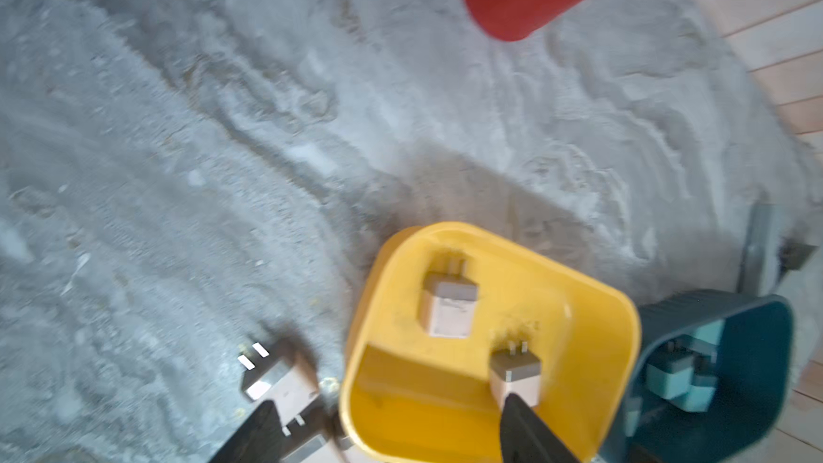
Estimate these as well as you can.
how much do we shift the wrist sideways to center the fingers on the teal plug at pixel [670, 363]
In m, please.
right 0.307 m
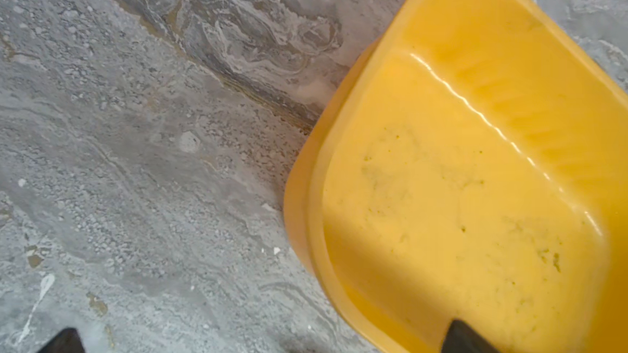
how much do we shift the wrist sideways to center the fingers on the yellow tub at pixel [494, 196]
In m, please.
right 0.146 m
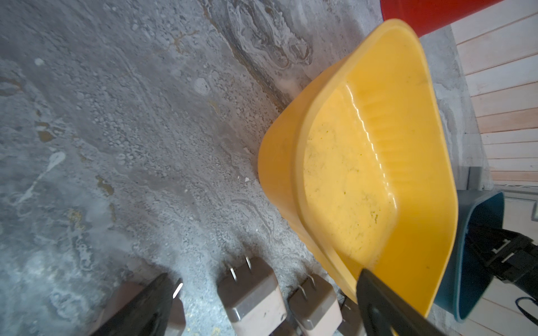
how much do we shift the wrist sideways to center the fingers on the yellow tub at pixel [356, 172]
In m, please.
right 0.104 m
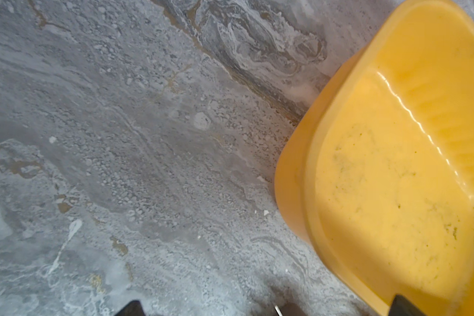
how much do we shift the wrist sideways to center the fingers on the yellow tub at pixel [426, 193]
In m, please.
right 0.140 m
